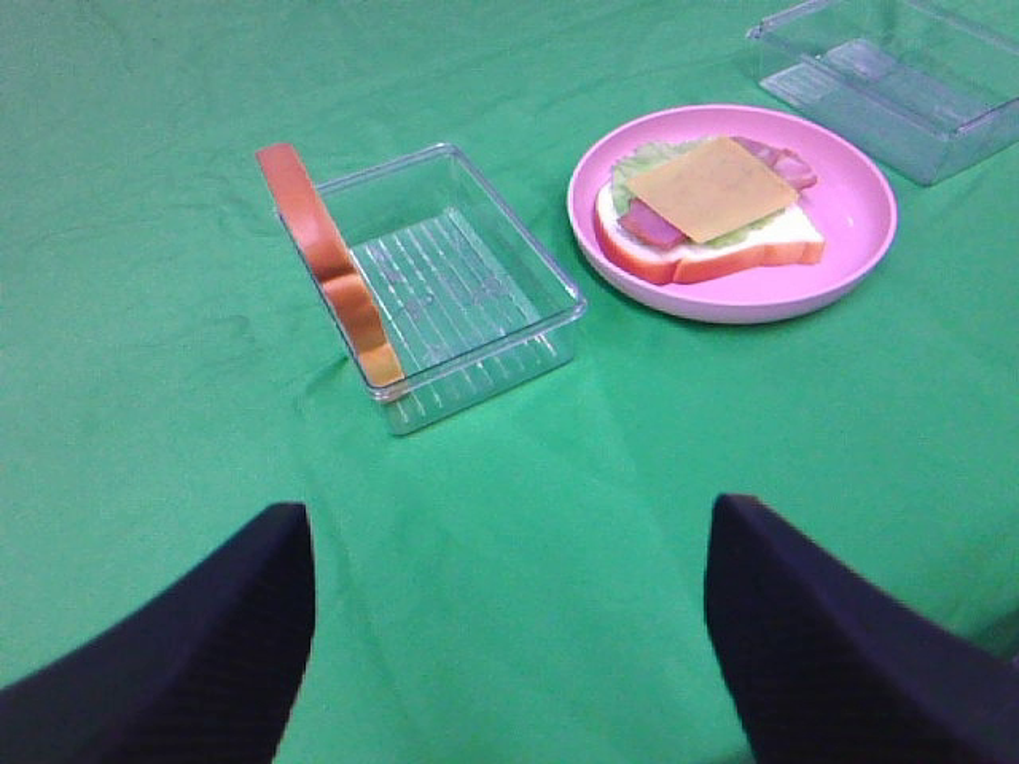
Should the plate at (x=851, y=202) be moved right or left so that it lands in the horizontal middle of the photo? Left.
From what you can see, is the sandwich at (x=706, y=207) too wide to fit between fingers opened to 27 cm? No.
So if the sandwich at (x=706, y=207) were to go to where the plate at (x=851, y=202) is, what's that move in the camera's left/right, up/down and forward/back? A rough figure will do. Right by 10 cm, up by 1 cm and forward by 3 cm.
